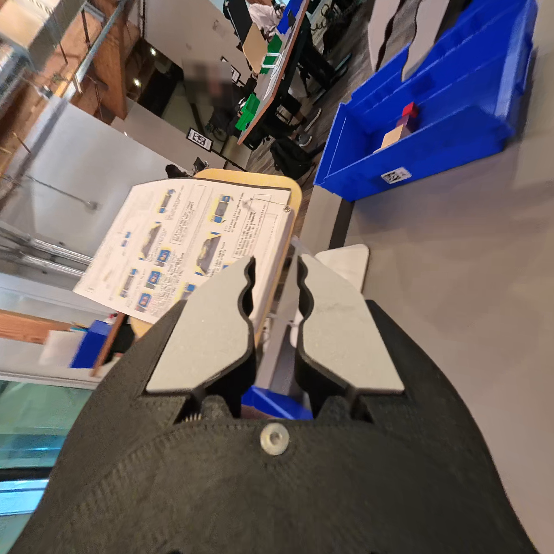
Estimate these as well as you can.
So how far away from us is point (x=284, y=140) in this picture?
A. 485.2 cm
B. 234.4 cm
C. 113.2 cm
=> B.
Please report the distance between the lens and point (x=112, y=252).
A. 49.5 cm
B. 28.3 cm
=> A.
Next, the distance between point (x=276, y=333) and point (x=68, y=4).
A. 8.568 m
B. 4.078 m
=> B.
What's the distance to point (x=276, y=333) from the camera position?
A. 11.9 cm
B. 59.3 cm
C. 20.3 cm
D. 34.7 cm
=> B.
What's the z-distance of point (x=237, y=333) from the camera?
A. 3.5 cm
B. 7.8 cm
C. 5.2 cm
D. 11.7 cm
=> B.
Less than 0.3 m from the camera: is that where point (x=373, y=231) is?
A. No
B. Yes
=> A.
